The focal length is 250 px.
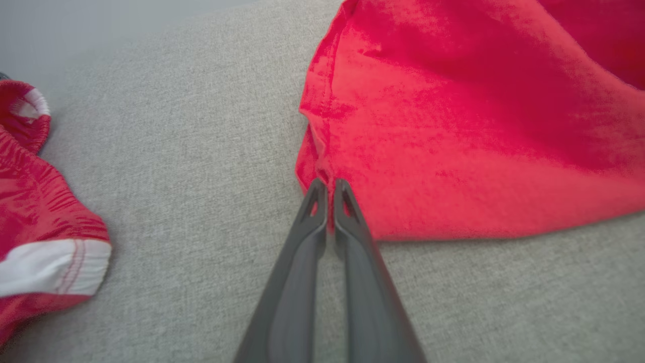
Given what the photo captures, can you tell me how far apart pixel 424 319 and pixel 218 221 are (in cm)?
10.1

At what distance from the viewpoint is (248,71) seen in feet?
0.599

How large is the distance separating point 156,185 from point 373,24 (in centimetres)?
17.9

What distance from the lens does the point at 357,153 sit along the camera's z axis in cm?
12.9

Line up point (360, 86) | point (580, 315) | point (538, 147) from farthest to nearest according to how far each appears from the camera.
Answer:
point (360, 86) > point (538, 147) > point (580, 315)

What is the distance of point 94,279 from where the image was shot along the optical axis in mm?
106

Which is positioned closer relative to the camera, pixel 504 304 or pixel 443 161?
pixel 504 304

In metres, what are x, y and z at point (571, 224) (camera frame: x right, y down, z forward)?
(0.112, 0.022, 0.106)

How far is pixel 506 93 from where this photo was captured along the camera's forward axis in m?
0.131

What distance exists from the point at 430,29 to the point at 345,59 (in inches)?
2.20

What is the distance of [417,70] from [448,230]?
0.347ft

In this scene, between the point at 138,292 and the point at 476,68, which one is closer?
the point at 138,292

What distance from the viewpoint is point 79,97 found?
19.7 cm

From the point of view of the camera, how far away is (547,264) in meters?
0.101

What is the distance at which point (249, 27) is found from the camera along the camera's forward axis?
0.733 feet

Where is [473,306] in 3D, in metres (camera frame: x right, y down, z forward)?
(0.061, 0.052, 0.097)

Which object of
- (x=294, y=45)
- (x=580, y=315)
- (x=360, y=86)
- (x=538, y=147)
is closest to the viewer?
(x=580, y=315)

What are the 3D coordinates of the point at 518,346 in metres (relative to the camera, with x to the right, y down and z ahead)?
(0.075, 0.065, 0.090)

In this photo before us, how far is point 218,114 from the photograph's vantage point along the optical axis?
0.529 ft

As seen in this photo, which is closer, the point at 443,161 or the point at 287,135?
the point at 443,161

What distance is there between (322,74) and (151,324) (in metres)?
0.160

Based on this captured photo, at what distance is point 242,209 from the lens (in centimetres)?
12.4

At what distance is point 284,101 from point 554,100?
14.6 cm
